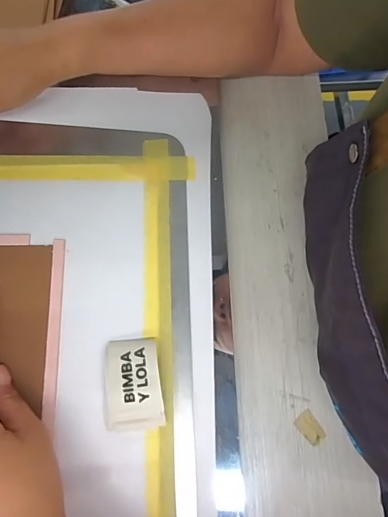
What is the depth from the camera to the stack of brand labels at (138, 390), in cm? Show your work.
Edge pixels: (130, 339), (137, 430)
True span across the view ≈ 7.3 cm
Span in the image = √((137 - 130)² + (430 - 339)²) = 91 px
Focal length ≈ 360 px
Distance = focal length · true span / span in the image = 360 · 7.3 / 91 = 28.9 cm
